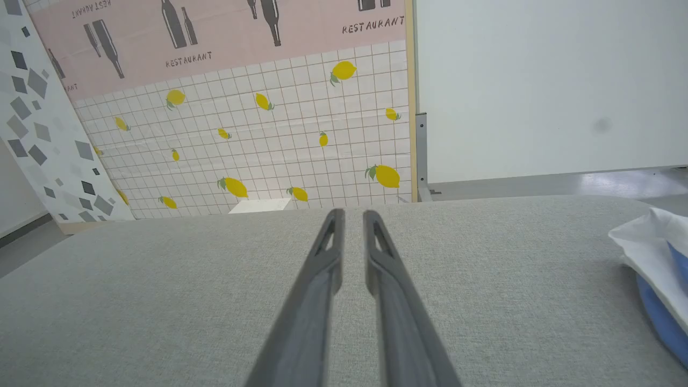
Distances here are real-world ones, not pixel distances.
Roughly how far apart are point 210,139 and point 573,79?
1.27 m

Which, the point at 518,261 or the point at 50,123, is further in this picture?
the point at 50,123

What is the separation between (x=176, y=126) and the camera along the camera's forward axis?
966 millimetres

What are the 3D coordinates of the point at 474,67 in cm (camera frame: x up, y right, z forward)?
(42.1, 43.5, 88.1)

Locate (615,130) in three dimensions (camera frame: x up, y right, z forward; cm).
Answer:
(21.9, 95.2, 89.9)

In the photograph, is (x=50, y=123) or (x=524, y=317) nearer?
(x=524, y=317)

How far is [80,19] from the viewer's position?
82.9 centimetres

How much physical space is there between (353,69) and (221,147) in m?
0.56

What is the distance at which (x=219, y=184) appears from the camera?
1.06 meters

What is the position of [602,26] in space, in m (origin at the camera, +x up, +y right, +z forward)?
(0.514, 0.795, 0.775)

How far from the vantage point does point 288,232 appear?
0.39m

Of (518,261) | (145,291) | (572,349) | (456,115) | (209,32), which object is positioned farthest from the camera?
(456,115)

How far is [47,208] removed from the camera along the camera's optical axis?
129.9cm

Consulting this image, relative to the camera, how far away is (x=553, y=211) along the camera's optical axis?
0.35m

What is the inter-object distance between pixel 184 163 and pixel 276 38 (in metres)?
0.60

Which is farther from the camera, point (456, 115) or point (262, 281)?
point (456, 115)

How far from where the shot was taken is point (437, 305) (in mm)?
236

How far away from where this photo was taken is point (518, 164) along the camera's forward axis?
1005 mm

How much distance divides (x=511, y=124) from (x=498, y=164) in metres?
0.16

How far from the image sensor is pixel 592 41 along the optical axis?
797mm

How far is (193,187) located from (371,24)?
0.90m

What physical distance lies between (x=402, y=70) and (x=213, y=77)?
61.2 cm

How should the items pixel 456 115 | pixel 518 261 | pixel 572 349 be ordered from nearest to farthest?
pixel 572 349 → pixel 518 261 → pixel 456 115
